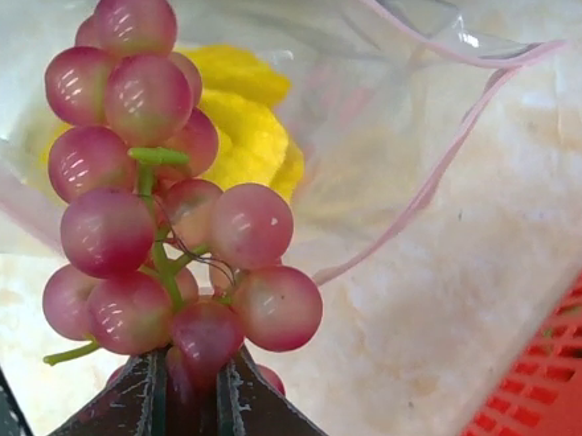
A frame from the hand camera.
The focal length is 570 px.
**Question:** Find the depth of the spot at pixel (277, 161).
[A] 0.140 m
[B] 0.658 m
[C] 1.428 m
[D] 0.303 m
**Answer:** [D] 0.303 m

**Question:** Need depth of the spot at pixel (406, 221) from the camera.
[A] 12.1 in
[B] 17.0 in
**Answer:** [B] 17.0 in

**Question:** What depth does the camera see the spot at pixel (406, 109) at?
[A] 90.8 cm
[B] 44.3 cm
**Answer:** [B] 44.3 cm

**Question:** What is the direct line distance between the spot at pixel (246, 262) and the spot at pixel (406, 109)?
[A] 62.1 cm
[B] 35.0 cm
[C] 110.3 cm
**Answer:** [B] 35.0 cm

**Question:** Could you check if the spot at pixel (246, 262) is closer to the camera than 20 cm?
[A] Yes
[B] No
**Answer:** [A] Yes

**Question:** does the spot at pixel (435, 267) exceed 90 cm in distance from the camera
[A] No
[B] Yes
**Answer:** [A] No

